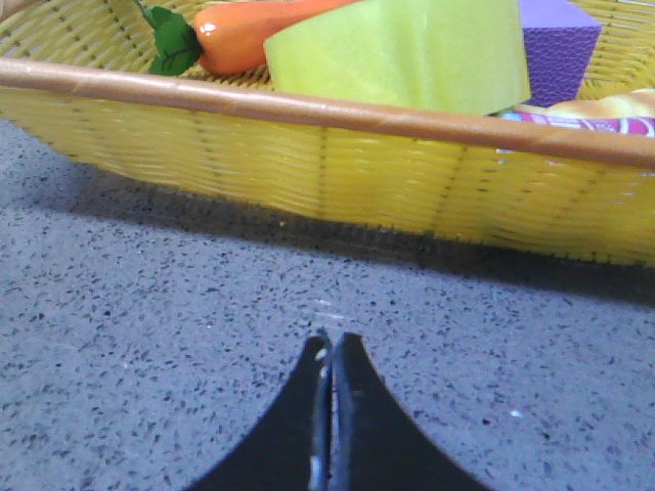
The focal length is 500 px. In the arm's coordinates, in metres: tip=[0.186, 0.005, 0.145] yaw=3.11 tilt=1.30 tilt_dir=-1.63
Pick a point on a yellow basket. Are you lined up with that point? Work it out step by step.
Yellow basket: at (307, 163)
Spot straight below the gripper: (326, 468)
Offset right in the picture ≈ -0.008 m
Offset up in the picture ≈ 0.088 m
Picture right, in the arm's axes = (cos(yaw), sin(yaw)) = (cos(3.11), sin(3.11)) = (-1.000, 0.032)
Picture up, in the arm's axes = (-sin(yaw), cos(yaw)) = (-0.032, -1.000)
Move = offset right × picture right + offset up × picture up = -0.008 × (-1.000, 0.032) + 0.088 × (-0.032, -1.000) = (0.005, -0.088) m
Target = tip + move = (0.186, 0.005) + (0.005, -0.088) = (0.191, -0.083) m
Length of the move = √(0.005² + (-0.088)²) = 0.088 m
Lined up (within 0.02 m)? 0.088 ≥ 0.02, so no
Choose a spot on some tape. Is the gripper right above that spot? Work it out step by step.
Tape: at (410, 51)
Spot straight below the gripper: (326, 468)
Offset right in the picture ≈ 0.028 m
Offset up in the picture ≈ 0.106 m
Picture right, in the arm's axes = (cos(yaw), sin(yaw)) = (cos(3.11), sin(3.11)) = (-1.000, 0.032)
Picture up, in the arm's axes = (-sin(yaw), cos(yaw)) = (-0.032, -1.000)
Move = offset right × picture right + offset up × picture up = 0.028 × (-1.000, 0.032) + 0.106 × (-0.032, -1.000) = (-0.031, -0.105) m
Target = tip + move = (0.186, 0.005) + (-0.031, -0.105) = (0.155, -0.100) m
Length of the move = √((-0.031)² + (-0.105)²) = 0.109 m
Lined up (within 0.02 m)? 0.109 ≥ 0.02, so no
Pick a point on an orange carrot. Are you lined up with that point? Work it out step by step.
Orange carrot: at (257, 25)
Spot straight below the gripper: (326, 468)
Offset right in the picture ≈ -0.042 m
Offset up in the picture ≈ 0.258 m
Picture right, in the arm's axes = (cos(yaw), sin(yaw)) = (cos(3.11), sin(3.11)) = (-1.000, 0.032)
Picture up, in the arm's axes = (-sin(yaw), cos(yaw)) = (-0.032, -1.000)
Move = offset right × picture right + offset up × picture up = -0.042 × (-1.000, 0.032) + 0.258 × (-0.032, -1.000) = (0.034, -0.259) m
Target = tip + move = (0.186, 0.005) + (0.034, -0.259) = (0.220, -0.254) m
Length of the move = √(0.034² + (-0.259)²) = 0.261 m
Lined up (within 0.02 m)? 0.261 ≥ 0.02, so no
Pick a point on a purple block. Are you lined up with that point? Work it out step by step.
Purple block: at (557, 40)
Spot straight below the gripper: (326, 468)
Offset right in the picture ≈ 0.129 m
Offset up in the picture ≈ 0.213 m
Picture right, in the arm's axes = (cos(yaw), sin(yaw)) = (cos(3.11), sin(3.11)) = (-1.000, 0.032)
Picture up, in the arm's axes = (-sin(yaw), cos(yaw)) = (-0.032, -1.000)
Move = offset right × picture right + offset up × picture up = 0.129 × (-1.000, 0.032) + 0.213 × (-0.032, -1.000) = (-0.136, -0.209) m
Target = tip + move = (0.186, 0.005) + (-0.136, -0.209) = (0.050, -0.204) m
Length of the move = √((-0.136)² + (-0.209)²) = 0.249 m
Lined up (within 0.02 m)? 0.249 ≥ 0.02, so no
